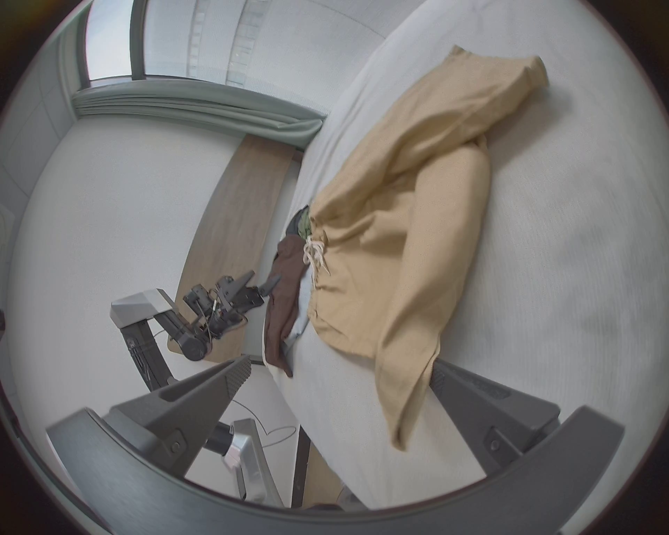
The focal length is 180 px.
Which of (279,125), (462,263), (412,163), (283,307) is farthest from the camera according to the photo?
(279,125)

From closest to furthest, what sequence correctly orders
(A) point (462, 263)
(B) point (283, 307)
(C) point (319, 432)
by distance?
1. (A) point (462, 263)
2. (C) point (319, 432)
3. (B) point (283, 307)

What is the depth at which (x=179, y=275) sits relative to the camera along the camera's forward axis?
2.536 feet

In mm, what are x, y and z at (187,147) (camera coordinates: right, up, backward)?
(-990, 822, -863)

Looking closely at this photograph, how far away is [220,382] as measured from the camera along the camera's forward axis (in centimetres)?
5.9

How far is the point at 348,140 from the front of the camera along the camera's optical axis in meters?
0.447

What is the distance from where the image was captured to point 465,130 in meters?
0.105

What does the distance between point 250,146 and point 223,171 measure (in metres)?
0.270

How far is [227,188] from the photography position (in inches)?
37.15

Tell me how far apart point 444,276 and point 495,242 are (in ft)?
0.186

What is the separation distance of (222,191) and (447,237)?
1.193 m

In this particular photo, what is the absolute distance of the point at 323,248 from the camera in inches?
14.26

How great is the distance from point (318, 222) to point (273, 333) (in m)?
0.306

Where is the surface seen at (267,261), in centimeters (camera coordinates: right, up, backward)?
(-36.7, 3.9, -96.7)

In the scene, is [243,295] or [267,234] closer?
[243,295]

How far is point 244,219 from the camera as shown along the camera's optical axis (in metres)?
0.955

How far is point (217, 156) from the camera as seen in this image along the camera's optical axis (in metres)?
0.957

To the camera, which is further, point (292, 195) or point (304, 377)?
point (292, 195)

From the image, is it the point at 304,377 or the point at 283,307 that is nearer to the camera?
the point at 304,377

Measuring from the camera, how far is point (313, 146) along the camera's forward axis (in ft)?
3.047

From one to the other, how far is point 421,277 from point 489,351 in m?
0.076

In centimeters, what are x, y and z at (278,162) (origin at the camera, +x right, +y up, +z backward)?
(-38.0, 73.7, -111.4)

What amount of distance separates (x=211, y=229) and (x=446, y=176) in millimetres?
1081
